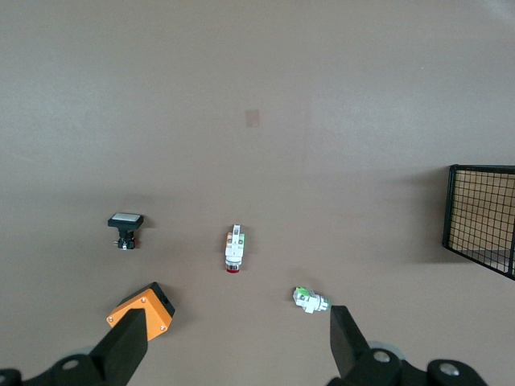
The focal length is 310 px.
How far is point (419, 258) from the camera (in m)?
0.594
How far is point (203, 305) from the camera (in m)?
0.586
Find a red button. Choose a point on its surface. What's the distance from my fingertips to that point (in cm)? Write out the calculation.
Where the fingertips would meet: pixel (240, 314), depth ≈ 16.4 cm
Red button: pixel (233, 249), depth ≈ 53.5 cm
Forward = object depth - fingertip depth = 53.5 - 16.4 = 37.1 cm
Right of the fingertips ≈ -3.5 cm
Down from the fingertips ≈ 2.9 cm
Distance = sqrt(forward^2 + right^2 + down^2) = sqrt(37.1^2 + (-3.5)^2 + 2.9^2) = 37.4 cm
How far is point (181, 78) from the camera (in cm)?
52.4
